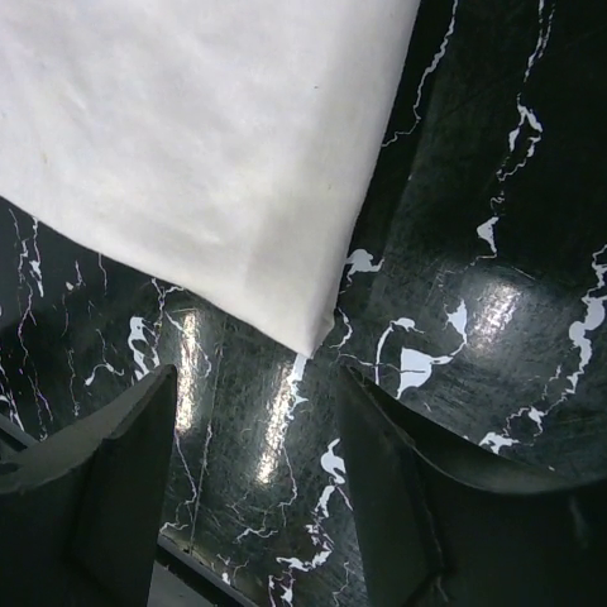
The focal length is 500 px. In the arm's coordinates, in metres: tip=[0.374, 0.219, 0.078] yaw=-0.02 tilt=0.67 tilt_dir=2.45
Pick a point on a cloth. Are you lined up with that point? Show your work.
Cloth: at (195, 138)
Where the gripper would land if it went straight down: (322, 311)
Gap right in the image ≈ -0.052 m
Gap up in the image ≈ 0.058 m
Image right, in the arm's axes = (cos(yaw), sin(yaw)) = (cos(-0.02), sin(-0.02)) = (1.000, -0.020)
Image up, in the arm's axes = (-sin(yaw), cos(yaw)) = (0.020, 1.000)
Move = gap right × image right + gap up × image up = -0.052 × (1.000, -0.020) + 0.058 × (0.020, 1.000) = (-0.051, 0.059) m
Goal = tip + move = (0.374, 0.219) + (-0.051, 0.059) = (0.323, 0.278) m
Distance to move = √((-0.051)² + 0.059²) = 0.078 m
Lined up (within 0.02 m)? 0.078 ≥ 0.02, so no
